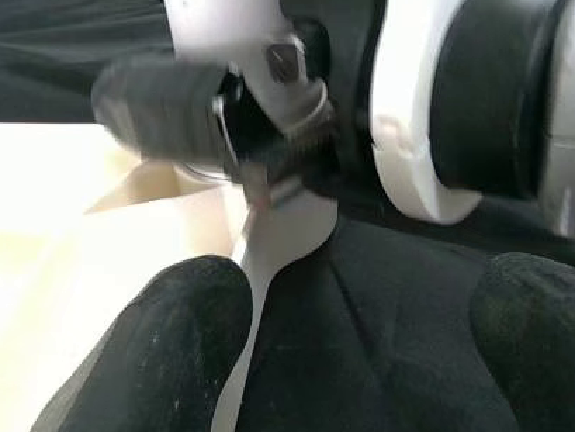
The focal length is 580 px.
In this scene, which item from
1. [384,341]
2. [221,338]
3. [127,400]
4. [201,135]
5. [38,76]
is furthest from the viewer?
[38,76]

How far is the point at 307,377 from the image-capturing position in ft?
0.493

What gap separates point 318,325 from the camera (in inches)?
6.44

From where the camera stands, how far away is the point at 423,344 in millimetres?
154

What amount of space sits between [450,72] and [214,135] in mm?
47

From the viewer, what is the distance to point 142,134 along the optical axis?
135 millimetres

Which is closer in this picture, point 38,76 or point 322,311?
point 322,311

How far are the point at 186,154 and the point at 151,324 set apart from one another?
0.062 meters

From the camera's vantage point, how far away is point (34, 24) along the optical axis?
360 millimetres

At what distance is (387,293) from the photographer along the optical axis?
170 millimetres

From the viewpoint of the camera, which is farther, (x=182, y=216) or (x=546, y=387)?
(x=182, y=216)

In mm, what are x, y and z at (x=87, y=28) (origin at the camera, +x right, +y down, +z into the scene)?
(-116, -108, 343)

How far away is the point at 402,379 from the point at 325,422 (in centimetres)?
2.3

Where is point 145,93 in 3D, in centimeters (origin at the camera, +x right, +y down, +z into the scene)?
(-3.1, -2.7, 13.0)

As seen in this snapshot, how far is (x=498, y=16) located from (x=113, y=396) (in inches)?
3.34

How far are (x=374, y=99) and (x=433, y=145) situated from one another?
14mm

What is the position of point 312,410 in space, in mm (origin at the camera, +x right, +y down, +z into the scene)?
(7, 50, 143)

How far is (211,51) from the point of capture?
0.480 feet

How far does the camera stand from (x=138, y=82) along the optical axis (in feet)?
0.437

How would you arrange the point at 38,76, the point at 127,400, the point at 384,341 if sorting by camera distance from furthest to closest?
the point at 38,76 > the point at 384,341 > the point at 127,400

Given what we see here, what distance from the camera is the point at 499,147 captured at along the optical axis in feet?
0.321

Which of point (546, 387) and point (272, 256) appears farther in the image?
point (272, 256)
